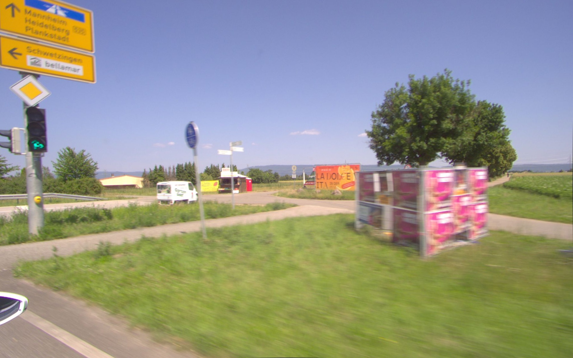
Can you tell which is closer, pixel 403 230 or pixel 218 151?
pixel 403 230

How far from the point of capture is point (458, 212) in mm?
6761

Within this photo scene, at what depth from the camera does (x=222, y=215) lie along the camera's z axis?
40.6 feet

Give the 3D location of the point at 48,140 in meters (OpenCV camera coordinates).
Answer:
(-6.39, -1.14, 7.84)

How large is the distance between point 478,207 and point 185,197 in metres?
14.8

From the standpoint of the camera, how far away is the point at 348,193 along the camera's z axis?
25.1 meters

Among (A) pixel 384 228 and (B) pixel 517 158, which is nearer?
(A) pixel 384 228

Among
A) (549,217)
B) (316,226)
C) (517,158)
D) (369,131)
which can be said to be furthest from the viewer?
(517,158)

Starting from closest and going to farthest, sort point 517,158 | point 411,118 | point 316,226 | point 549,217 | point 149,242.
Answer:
point 149,242
point 316,226
point 549,217
point 411,118
point 517,158

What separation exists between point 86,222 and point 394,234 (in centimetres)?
1060

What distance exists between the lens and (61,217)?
38.9 feet

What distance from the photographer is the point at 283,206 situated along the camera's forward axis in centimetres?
1560

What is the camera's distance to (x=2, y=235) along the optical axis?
8134mm

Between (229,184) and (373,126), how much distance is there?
67.9ft

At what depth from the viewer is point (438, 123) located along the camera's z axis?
89.2 feet

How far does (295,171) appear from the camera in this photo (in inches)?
1378

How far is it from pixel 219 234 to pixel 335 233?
308 centimetres

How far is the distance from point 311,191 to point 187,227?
20024 mm

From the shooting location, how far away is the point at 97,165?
123ft

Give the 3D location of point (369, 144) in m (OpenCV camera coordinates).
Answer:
(8.87, -4.14, 31.38)

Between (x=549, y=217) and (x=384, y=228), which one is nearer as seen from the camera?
(x=384, y=228)

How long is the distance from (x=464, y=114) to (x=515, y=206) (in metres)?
14.9

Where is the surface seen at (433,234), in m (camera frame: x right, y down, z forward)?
(3.02, 0.99, 6.02)
